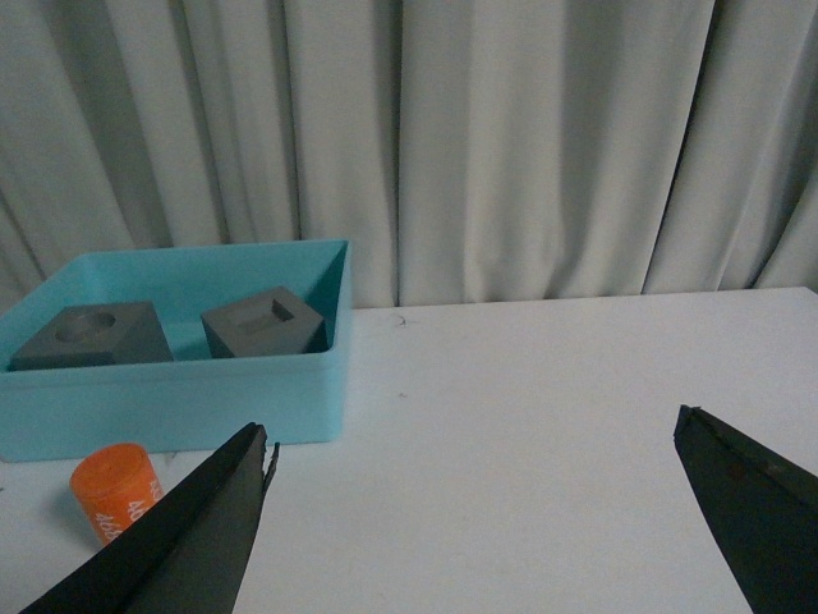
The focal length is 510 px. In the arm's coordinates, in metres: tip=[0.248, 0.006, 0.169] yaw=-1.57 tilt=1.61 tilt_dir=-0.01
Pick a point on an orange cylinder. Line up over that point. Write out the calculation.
Orange cylinder: pixel (115, 485)
Where the gripper would land: below the image
Error right in the image ≈ -0.201 m
Error up in the image ≈ 0.156 m
Image right, in the arm's axes = (cos(yaw), sin(yaw)) = (cos(-1.57), sin(-1.57)) = (0.001, -1.000)
Image up, in the arm's axes = (-sin(yaw), cos(yaw)) = (1.000, 0.001)
Move = error right · image right + error up · image up = -0.201 · (0.001, -1.000) + 0.156 · (1.000, 0.001) = (0.156, 0.201) m
Goal = tip + move = (0.248, 0.006) + (0.156, 0.201) = (0.404, 0.207) m
Distance to move = √(0.156² + 0.201²) = 0.254 m
Lined up to begin with (within 0.02 m)? 0.254 ≥ 0.02, so no
